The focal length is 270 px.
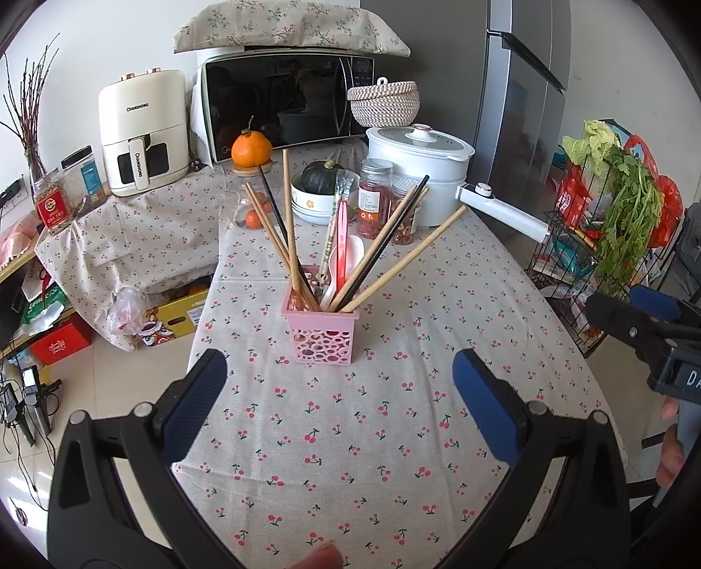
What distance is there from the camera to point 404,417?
266mm

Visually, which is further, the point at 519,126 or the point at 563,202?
the point at 519,126

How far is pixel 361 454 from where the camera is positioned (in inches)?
9.25

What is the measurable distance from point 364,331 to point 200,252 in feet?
1.660

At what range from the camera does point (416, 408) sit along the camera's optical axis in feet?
0.897

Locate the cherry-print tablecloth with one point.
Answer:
(351, 438)

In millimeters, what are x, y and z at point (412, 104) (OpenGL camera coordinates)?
(165, 381, -498)

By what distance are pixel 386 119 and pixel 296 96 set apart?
0.224 metres

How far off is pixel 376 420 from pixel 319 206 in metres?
0.387

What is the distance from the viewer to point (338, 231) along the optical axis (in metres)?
0.277

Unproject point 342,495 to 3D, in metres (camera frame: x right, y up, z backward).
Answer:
(0.004, -0.216, -0.199)

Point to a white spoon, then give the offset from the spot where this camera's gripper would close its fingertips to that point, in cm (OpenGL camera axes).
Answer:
(351, 258), offset (1.4, 5.3, -15.7)

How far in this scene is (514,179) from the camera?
0.758 meters

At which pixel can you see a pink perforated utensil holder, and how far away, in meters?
[323,334], 0.282 meters

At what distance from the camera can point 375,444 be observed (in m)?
0.243

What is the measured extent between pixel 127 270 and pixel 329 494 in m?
0.655

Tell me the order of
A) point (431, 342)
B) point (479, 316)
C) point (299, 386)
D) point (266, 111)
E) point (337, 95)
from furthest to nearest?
1. point (337, 95)
2. point (266, 111)
3. point (479, 316)
4. point (431, 342)
5. point (299, 386)

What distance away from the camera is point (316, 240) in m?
0.509

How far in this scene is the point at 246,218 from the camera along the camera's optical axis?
520 mm
